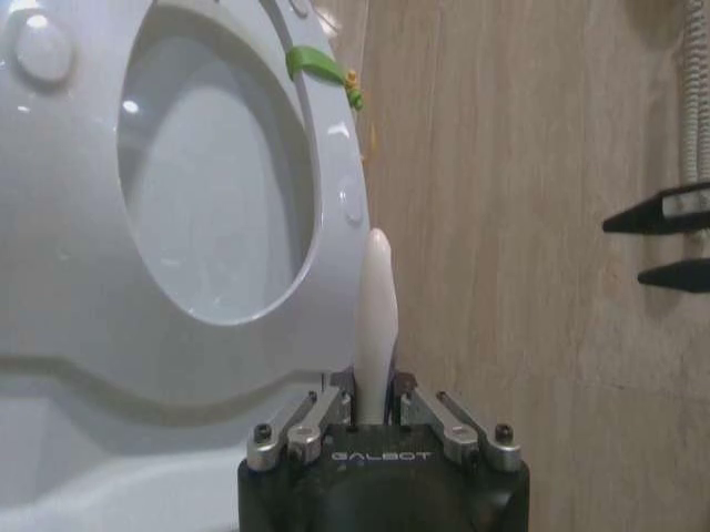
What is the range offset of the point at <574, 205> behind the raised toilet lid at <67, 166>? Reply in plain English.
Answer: The gap is 34.5 centimetres.
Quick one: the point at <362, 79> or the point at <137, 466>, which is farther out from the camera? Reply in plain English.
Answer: Farther: the point at <362, 79>
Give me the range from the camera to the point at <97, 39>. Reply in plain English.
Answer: About 28.6 centimetres.
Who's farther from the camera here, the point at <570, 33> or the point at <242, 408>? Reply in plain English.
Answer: I think the point at <570, 33>.
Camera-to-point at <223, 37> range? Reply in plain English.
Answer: Close to 45.7 centimetres.
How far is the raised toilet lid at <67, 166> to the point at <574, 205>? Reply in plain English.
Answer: Somewhere around 66.9 centimetres.
